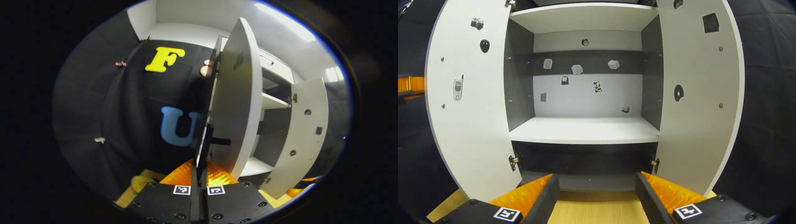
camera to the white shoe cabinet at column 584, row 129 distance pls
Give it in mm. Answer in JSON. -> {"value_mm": 517}
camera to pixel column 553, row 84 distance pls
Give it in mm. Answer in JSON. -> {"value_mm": 667}
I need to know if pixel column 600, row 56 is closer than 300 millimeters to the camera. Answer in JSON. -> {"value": false}
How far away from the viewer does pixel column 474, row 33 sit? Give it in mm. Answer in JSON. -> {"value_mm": 236}
